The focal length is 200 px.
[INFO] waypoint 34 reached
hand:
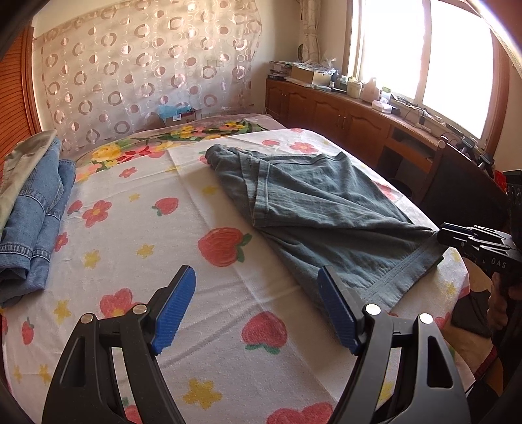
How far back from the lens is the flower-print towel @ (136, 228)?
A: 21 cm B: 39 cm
A: 21 cm
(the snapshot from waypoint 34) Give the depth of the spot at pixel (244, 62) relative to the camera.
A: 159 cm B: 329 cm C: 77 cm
A: 159 cm
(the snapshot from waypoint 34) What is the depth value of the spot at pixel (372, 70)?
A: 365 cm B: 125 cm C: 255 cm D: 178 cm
B: 125 cm
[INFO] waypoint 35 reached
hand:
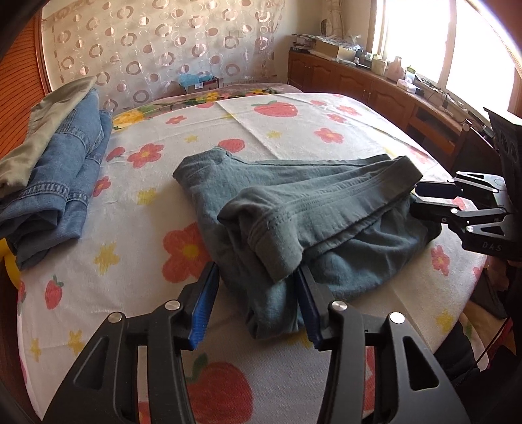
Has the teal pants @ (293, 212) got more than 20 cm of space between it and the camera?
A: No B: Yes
A: No
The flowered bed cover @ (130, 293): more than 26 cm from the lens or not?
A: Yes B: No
B: No
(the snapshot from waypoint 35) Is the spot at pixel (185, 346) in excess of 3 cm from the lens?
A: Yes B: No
A: Yes
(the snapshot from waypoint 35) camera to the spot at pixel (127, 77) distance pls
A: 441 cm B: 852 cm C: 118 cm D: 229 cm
C: 118 cm
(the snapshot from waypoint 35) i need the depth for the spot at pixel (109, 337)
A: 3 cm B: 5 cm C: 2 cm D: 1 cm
B: 5 cm
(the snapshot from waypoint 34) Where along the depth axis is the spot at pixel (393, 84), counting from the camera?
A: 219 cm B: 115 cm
B: 115 cm
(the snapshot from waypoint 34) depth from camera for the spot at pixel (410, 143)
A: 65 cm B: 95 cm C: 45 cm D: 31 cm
B: 95 cm
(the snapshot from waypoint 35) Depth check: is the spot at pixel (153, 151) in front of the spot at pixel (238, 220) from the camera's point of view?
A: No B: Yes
A: No
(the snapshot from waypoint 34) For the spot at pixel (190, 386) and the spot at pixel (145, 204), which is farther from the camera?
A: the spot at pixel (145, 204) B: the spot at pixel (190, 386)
A: the spot at pixel (145, 204)
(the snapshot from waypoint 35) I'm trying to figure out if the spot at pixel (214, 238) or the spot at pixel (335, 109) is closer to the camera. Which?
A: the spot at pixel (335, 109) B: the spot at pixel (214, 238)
B: the spot at pixel (214, 238)
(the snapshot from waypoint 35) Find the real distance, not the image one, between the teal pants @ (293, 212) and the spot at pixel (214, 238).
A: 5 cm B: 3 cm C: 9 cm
A: 5 cm
